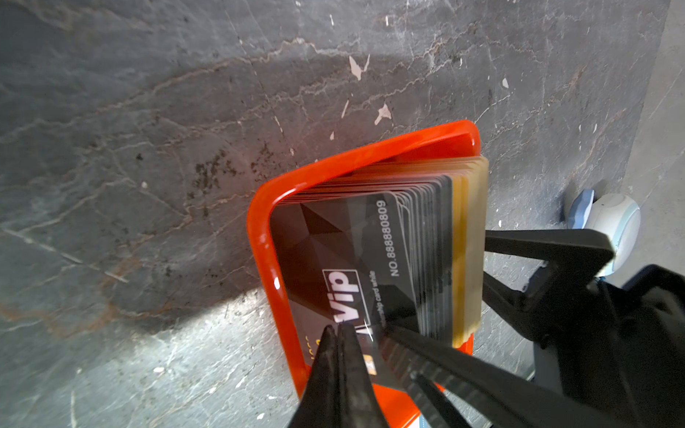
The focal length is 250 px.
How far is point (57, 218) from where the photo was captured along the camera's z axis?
72mm

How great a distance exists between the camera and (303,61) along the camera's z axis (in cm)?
9.6

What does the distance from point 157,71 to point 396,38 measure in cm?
10.1

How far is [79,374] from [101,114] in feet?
0.267

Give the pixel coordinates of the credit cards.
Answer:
(372, 258)

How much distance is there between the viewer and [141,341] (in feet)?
0.302

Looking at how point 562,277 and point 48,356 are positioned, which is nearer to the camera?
point 48,356

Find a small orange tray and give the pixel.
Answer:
(262, 227)

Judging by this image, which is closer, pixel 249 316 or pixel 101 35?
pixel 101 35

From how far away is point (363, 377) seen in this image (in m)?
0.074

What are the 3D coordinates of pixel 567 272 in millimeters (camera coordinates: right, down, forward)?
(110, 27, 123)

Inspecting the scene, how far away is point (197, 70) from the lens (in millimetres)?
79

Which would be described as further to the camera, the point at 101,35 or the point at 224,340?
the point at 224,340

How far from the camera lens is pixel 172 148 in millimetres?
81

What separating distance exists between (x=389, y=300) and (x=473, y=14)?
0.511 ft

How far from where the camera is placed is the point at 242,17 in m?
0.082

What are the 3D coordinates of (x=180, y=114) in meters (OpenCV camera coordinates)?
(-0.054, -0.031, 0.080)

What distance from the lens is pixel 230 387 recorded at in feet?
0.381

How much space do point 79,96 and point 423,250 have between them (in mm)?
114
